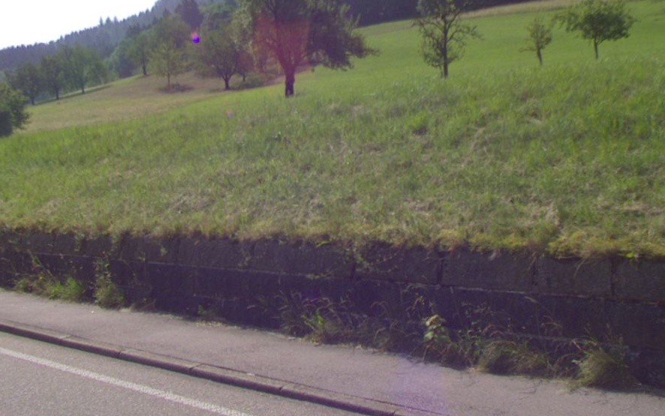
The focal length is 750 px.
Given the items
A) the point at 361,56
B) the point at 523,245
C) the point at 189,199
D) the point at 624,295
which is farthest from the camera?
the point at 361,56

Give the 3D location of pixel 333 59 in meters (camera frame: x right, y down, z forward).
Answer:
(-0.01, -9.45, 49.12)

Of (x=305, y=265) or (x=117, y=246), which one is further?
(x=117, y=246)

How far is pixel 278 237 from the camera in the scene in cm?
772

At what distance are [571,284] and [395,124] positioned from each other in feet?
12.8

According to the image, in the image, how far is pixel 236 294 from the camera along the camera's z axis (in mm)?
7920

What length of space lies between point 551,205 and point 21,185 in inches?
373

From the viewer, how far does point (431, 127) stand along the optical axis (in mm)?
9162

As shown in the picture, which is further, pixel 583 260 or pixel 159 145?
pixel 159 145

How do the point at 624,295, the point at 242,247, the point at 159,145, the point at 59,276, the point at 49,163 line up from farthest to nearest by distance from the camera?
the point at 49,163 → the point at 159,145 → the point at 59,276 → the point at 242,247 → the point at 624,295

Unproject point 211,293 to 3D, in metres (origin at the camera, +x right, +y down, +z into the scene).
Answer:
(-1.34, 0.91, 8.16)

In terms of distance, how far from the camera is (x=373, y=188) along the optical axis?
309 inches

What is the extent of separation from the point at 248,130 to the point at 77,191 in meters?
2.84

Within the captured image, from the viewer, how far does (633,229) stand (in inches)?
230

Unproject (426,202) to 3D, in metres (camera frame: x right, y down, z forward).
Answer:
(0.88, -0.05, 7.25)

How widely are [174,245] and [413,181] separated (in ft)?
9.60

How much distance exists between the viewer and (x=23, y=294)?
34.1 feet

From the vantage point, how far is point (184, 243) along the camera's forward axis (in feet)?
28.1

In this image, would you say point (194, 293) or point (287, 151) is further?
point (287, 151)

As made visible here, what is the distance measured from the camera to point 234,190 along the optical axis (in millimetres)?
9048

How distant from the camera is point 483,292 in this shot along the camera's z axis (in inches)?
247

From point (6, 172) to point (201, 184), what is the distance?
21.7 ft

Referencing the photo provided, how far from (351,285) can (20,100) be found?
210ft
